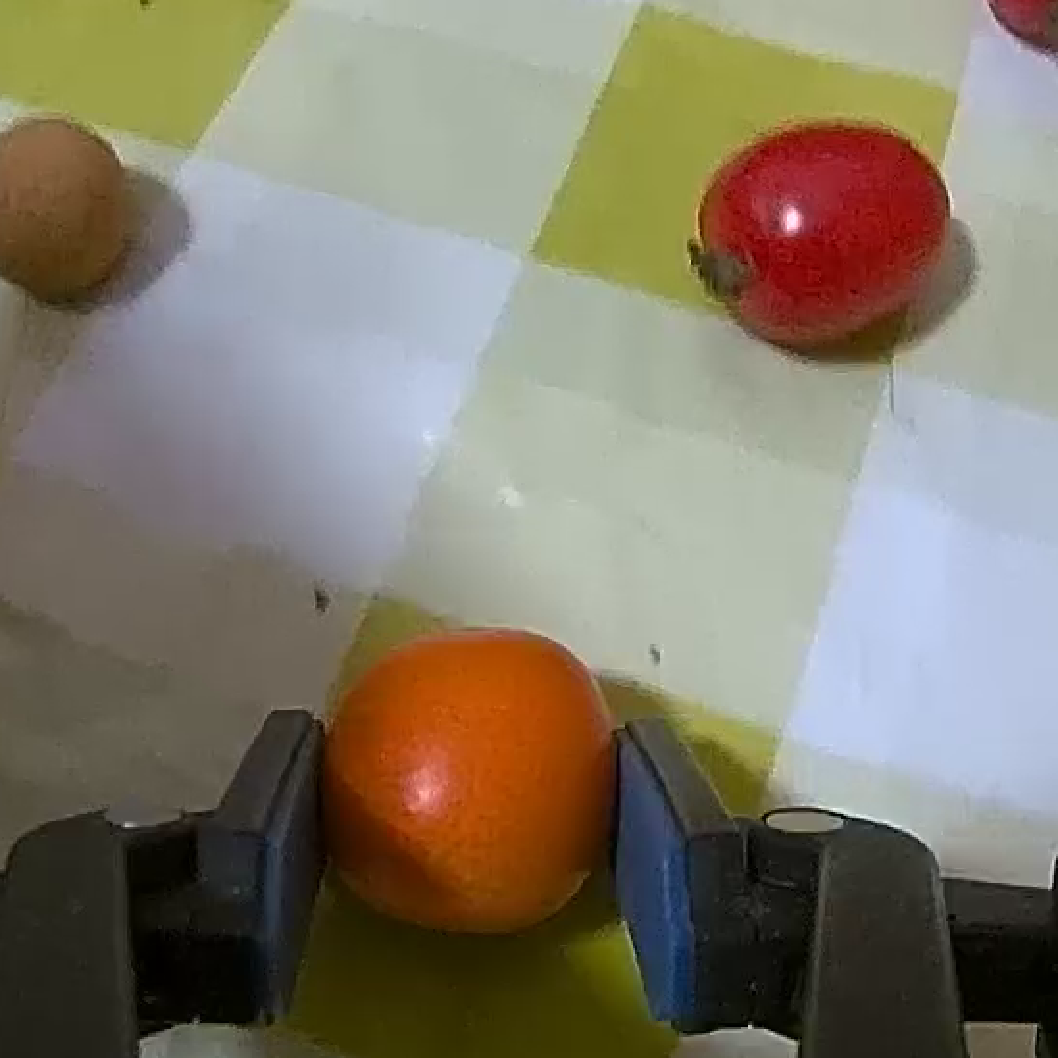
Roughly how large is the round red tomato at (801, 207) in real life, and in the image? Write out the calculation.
Physical size ≈ 3.1 cm
Opposite edges: (742, 148), (902, 307)
Size in pixels = √((902 - 742)² + (307 - 148)²) = 226 px
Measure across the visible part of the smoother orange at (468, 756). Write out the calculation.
Physical size ≈ 2.9 cm
Opposite edges: (468, 631), (468, 930)
Size in pixels = 930 - 631 = 299 px
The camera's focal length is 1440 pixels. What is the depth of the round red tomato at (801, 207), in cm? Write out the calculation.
Distance from the camera = focal length × physical size / size in pixels = 1440 × 3.1 / 226 = 19.8 cm
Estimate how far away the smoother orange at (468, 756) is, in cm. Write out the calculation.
Distance from the camera = focal length × physical size / size in pixels = 1440 × 2.9 / 299 = 14.0 cm
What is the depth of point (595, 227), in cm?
21.5
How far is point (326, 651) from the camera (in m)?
0.18
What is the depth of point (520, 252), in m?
0.21
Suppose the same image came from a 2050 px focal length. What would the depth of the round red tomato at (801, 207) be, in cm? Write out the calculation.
Distance from the camera = focal length × physical size / size in pixels = 2050 × 3.1 / 226 = 28.1 cm
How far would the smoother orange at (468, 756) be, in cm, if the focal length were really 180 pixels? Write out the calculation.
Distance from the camera = focal length × physical size / size in pixels = 180 × 2.9 / 299 = 1.7 cm
